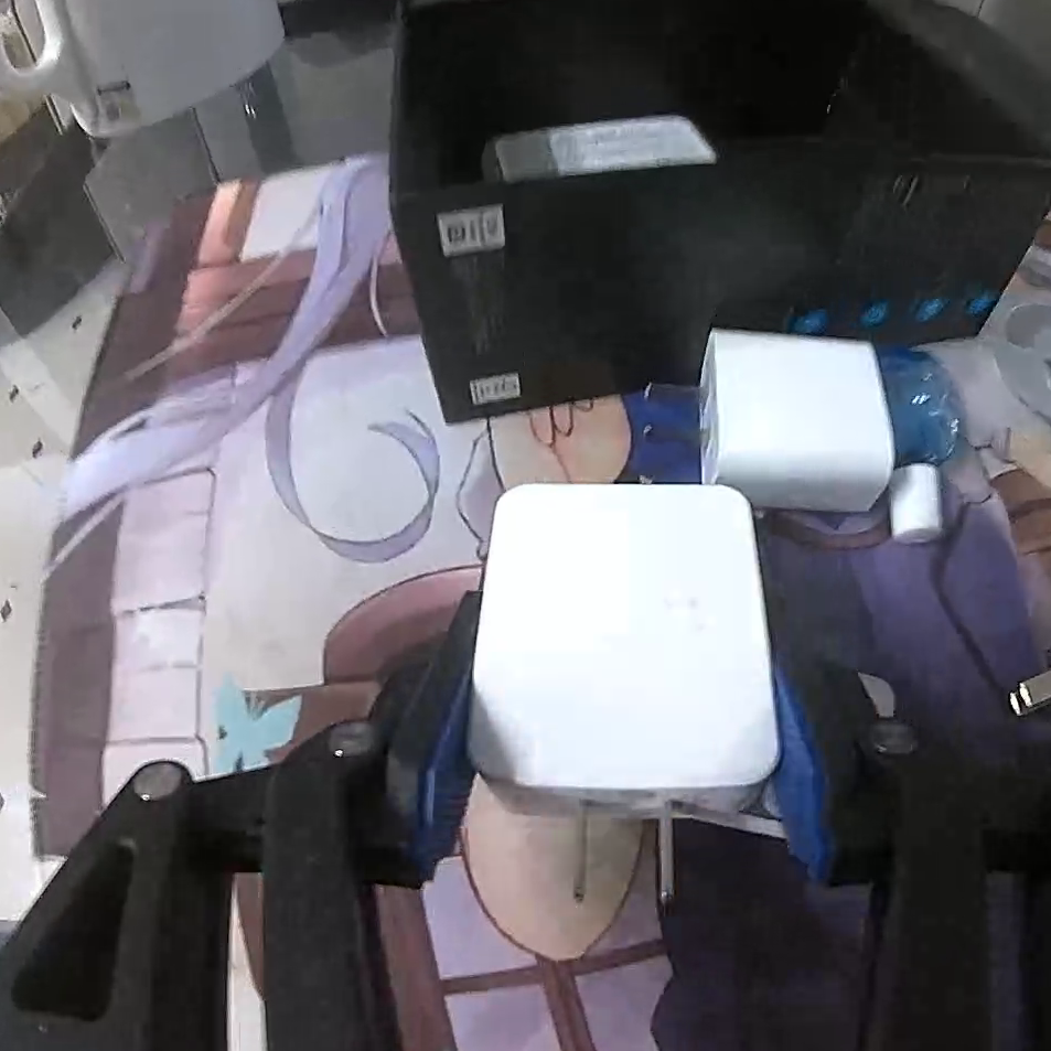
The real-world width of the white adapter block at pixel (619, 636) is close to 4.5 cm.
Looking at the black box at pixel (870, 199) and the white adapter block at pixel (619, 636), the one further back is the black box.
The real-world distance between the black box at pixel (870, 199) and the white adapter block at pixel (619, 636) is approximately 11.2 cm.
